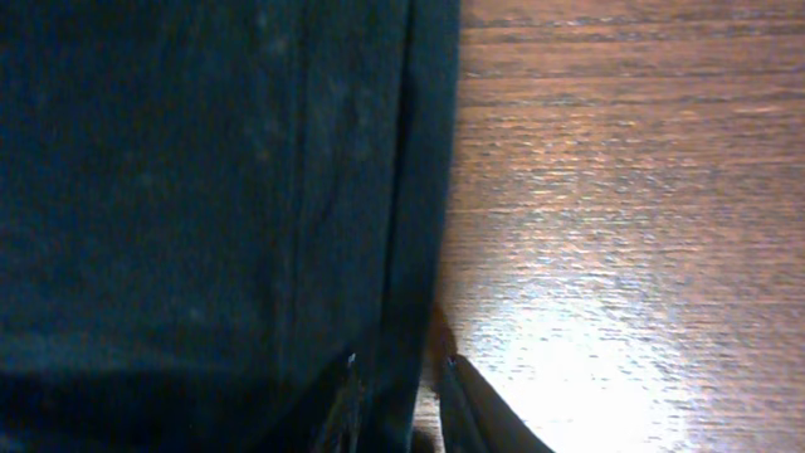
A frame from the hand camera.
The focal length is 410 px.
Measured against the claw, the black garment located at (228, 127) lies left.
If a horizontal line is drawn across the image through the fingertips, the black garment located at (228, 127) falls above it.
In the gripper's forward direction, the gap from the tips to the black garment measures 18 millimetres.
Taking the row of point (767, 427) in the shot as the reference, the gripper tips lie above it.
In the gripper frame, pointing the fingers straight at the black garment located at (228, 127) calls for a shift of 37 millimetres left and 54 millimetres up.
